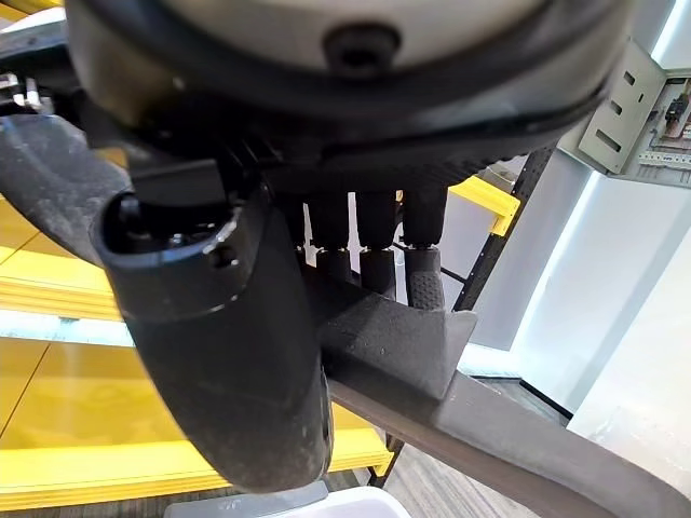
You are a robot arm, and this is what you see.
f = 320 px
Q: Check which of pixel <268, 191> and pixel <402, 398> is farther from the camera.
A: Pixel <402, 398>
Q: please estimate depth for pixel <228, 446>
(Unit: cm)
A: 7.6 cm
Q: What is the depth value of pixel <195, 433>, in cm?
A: 7.2 cm
